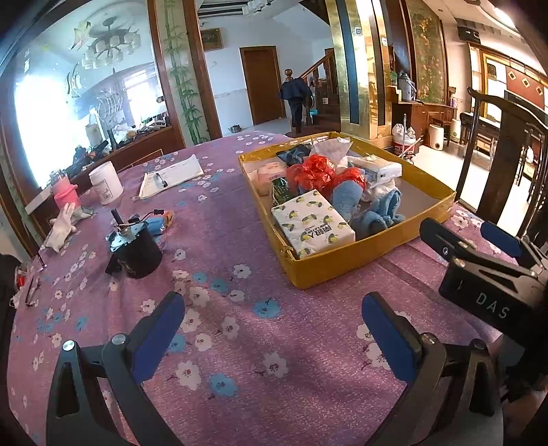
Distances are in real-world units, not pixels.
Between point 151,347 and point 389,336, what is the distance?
0.327 ft

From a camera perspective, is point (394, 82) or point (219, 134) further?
point (394, 82)

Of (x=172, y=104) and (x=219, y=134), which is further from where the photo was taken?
(x=219, y=134)

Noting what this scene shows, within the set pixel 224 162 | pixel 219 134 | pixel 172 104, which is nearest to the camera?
pixel 224 162

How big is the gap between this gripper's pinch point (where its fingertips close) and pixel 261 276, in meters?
0.08

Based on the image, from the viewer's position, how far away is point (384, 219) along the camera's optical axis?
18.5 cm

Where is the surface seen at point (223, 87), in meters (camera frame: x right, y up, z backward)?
(-1.103, 3.165, -3.761)

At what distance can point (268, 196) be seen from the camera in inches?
12.76

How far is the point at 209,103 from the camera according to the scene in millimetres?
1140

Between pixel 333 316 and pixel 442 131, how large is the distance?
379.4 centimetres

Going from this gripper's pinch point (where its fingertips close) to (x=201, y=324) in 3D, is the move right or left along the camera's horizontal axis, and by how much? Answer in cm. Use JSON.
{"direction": "left", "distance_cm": 6.7}

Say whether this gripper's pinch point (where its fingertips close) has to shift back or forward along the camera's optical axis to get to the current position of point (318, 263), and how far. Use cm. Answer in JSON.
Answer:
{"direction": "forward", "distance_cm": 3.8}

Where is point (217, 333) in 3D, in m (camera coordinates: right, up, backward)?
(-0.049, -0.089, -0.165)

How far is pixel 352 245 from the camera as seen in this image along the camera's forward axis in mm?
165

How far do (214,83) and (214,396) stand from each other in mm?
4962

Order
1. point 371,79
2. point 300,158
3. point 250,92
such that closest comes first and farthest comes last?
point 300,158, point 371,79, point 250,92

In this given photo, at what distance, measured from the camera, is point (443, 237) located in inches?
4.24

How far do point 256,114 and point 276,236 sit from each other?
5.14 meters

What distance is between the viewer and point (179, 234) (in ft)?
0.95

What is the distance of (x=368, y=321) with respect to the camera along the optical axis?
0.305ft

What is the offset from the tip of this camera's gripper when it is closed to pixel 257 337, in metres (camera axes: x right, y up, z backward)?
(-0.013, -0.052, -0.028)

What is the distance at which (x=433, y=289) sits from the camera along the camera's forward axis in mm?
151

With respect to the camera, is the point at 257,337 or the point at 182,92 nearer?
the point at 257,337

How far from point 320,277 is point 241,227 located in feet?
0.46

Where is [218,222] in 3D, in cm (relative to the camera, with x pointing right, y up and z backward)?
(-8.1, 1.4, -30.0)

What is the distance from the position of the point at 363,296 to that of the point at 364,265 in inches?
1.47

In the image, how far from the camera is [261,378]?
12.9cm
